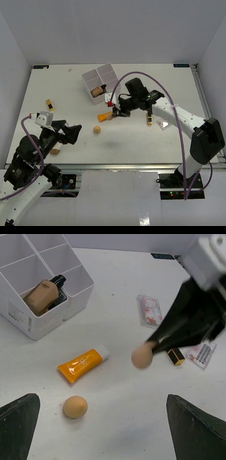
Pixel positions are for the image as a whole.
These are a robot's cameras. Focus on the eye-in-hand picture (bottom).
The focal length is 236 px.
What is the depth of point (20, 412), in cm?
12.2
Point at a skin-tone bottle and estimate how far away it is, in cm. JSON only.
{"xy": [43, 294], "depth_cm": 43.7}
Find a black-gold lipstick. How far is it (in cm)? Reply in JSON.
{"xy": [175, 356], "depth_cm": 57.6}
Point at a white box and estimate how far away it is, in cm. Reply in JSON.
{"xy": [13, 307], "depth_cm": 44.9}
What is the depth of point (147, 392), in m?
0.511
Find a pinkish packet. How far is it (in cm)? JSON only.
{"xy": [149, 309], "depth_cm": 65.6}
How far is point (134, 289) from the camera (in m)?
0.709
